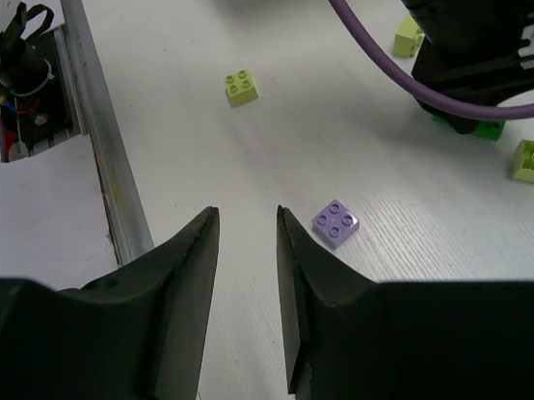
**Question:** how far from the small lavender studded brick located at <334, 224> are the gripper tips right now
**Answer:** around 21.4 centimetres

